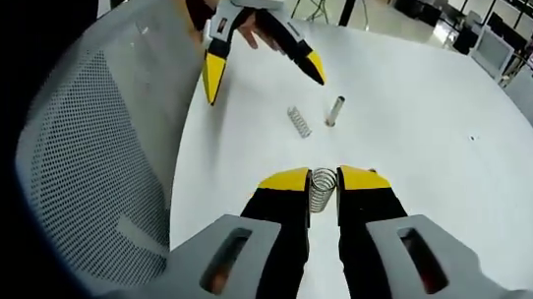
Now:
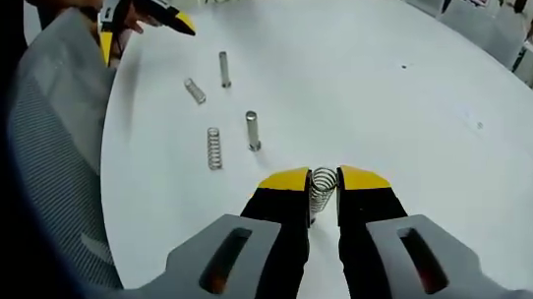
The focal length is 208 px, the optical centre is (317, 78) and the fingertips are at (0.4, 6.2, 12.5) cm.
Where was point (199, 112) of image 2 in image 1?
[300, 146]
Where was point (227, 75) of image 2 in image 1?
[334, 116]
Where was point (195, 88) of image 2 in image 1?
[299, 119]
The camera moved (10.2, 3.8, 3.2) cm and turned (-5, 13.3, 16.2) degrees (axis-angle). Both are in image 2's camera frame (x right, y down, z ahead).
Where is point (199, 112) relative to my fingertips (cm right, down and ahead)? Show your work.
Match in image 1: (300, 146)
Lens distortion: too large to triangulate
Depth ≈ 25.4 cm
Right of the camera ≈ -16.5 cm
Down from the camera ≈ 4.8 cm
From the fingertips = (right, down, depth) - fingertips = (-16.5, 4.8, 25.4) - (0.4, 6.2, 12.5) = (-16.9, -1.4, 12.9) cm
Between the fingers? no
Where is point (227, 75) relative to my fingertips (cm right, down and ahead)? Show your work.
Match in image 1: (334, 116)
Lens distortion: too large to triangulate
Depth ≈ 29.2 cm
Right of the camera ≈ -13.5 cm
Down from the camera ≈ -0.4 cm
From the fingertips = (right, down, depth) - fingertips = (-13.5, -0.4, 29.2) - (0.4, 6.2, 12.5) = (-13.9, -6.6, 16.7) cm
Between the fingers? no
